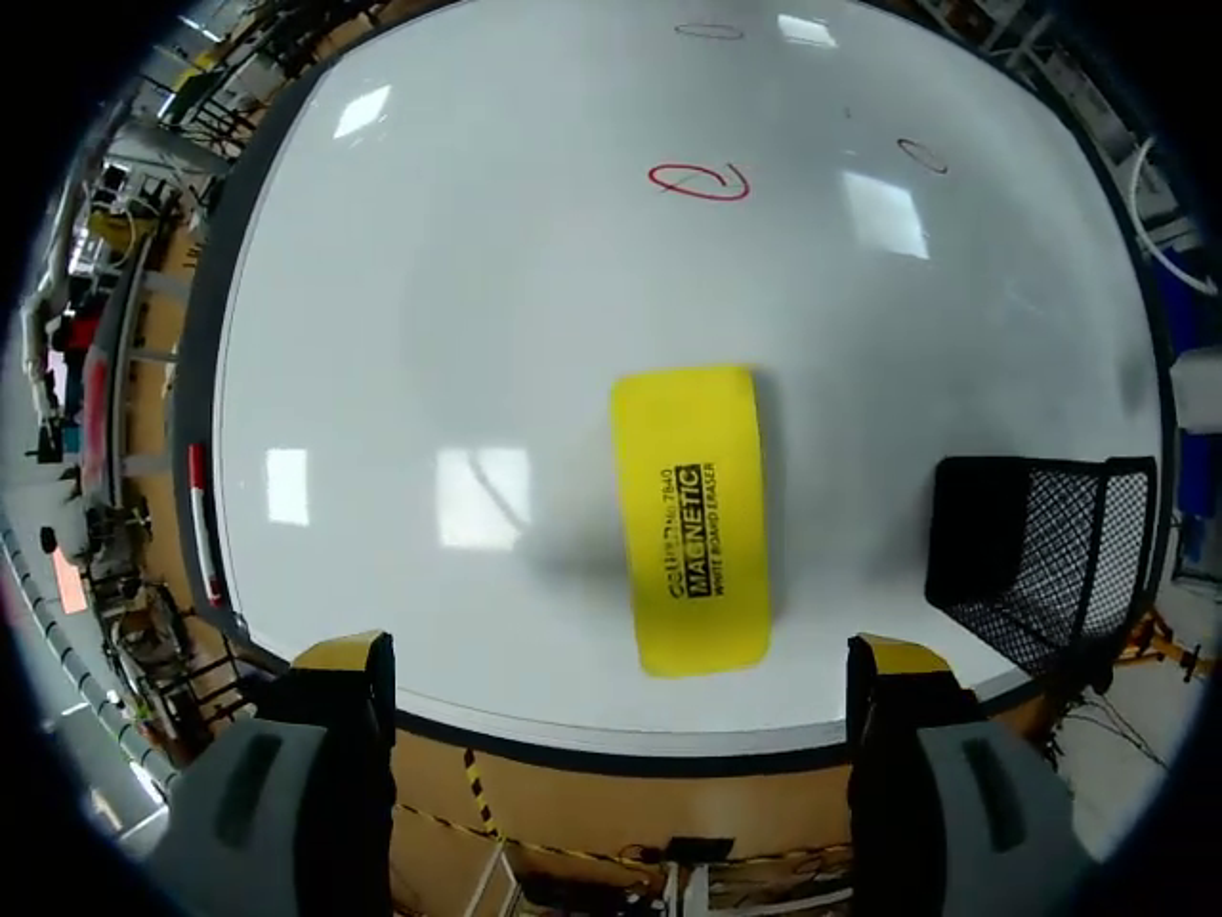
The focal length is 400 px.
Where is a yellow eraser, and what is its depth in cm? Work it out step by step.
Position in the image: (684, 425)
Edges: (626, 527), (764, 514)
Apparent size = sqrt((764 - 626)**2 + (527 - 514)**2) = 139 px
True size ~ 4.7 cm
Depth = focal length * true size / apparent size = 400 * 4.7 / 139 = 13.5 cm
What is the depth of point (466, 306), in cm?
16.3
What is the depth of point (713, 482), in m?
0.130
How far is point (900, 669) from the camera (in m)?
0.065
